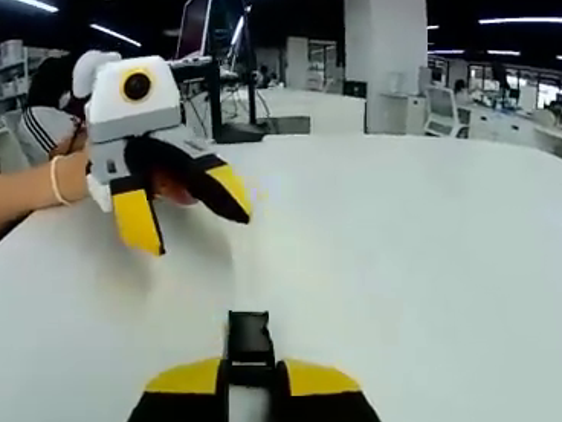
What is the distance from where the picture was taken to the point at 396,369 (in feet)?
0.422

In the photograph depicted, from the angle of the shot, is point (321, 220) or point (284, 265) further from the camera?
point (321, 220)

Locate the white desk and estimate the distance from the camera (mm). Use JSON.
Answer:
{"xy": [486, 301], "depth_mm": 168}

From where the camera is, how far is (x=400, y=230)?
0.259 meters

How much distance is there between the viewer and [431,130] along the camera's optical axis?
3.148 metres

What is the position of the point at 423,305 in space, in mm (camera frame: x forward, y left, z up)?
(171, -84, -53)

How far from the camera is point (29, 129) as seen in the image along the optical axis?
0.979 meters

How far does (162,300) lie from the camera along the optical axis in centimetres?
17.3

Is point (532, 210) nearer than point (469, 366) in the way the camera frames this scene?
No

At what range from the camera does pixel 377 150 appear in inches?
21.65

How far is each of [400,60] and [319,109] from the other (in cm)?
294.0

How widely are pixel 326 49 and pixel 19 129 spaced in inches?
219.06

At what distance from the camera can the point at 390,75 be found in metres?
4.185

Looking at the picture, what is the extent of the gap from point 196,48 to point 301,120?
1.356 metres

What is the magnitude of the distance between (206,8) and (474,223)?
0.809 metres

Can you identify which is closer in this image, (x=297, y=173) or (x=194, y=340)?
(x=194, y=340)

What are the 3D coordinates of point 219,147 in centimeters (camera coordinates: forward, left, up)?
(56.4, 10.9, 11.4)

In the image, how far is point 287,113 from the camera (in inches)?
81.90
